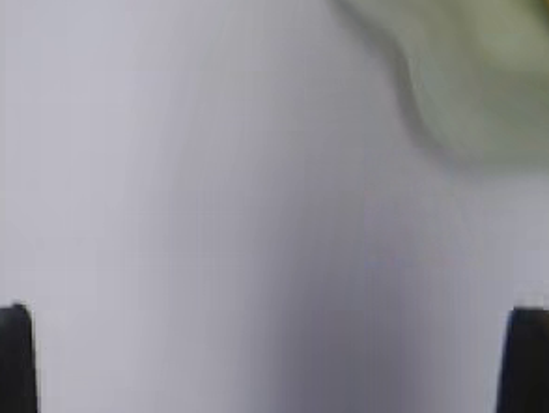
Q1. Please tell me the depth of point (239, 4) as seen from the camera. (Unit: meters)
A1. 0.327

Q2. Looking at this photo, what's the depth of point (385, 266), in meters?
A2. 0.336

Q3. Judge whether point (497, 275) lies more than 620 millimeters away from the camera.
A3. no

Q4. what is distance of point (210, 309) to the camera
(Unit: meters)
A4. 0.334

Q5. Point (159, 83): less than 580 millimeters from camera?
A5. yes

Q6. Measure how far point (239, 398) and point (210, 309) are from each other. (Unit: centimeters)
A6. 3.4

